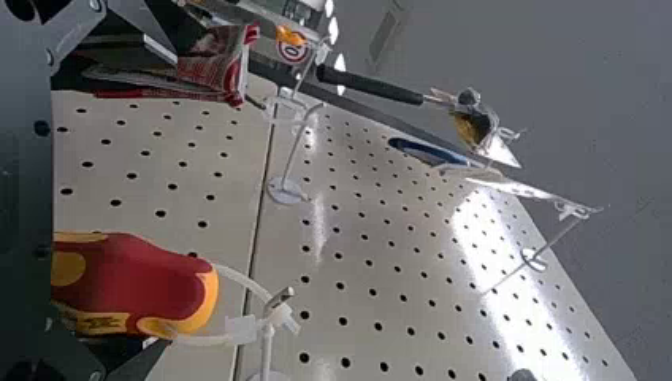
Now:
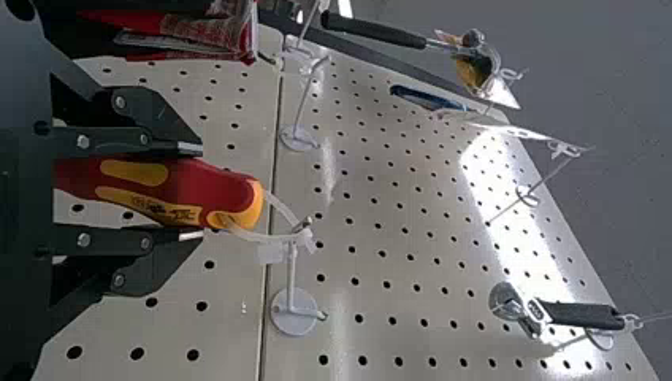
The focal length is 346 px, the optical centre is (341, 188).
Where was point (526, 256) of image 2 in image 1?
[540, 330]
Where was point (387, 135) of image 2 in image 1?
[383, 191]
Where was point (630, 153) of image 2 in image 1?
[626, 216]
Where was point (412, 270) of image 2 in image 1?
[413, 348]
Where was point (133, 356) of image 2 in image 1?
out of view
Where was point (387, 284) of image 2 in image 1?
[384, 367]
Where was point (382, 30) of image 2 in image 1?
[379, 84]
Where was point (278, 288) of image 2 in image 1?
[251, 371]
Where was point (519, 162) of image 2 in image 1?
[520, 223]
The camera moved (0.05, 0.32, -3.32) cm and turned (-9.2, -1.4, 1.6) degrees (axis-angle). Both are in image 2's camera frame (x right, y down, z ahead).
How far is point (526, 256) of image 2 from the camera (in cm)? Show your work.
Same point in image 1: (540, 330)
Lens distortion: small
Without the rotation = (540, 330) rotated by (9.2, 1.4, -1.6) degrees = (544, 265)
Disparity in x = 544 - 526 = 18 px
Pixels from centre = 544 - 341 = 203 px
Depth = (focal length * move right - pixels from centre * move ahead) / disparity = (346 * 0.05 - 203 * (-3.32)) / 18 = (17.3 - (-673.96)) / 18 = 691.26 / 18 = 38.4 cm
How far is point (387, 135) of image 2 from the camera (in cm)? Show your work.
Same point in image 1: (383, 191)
Lens distortion: small
Without the rotation = (383, 191) rotated by (9.2, 1.4, -1.6) degrees = (391, 134)
Disparity in x = 391 - 387 = 4 px, too small to triangulate
Depth ~ 42.6 cm
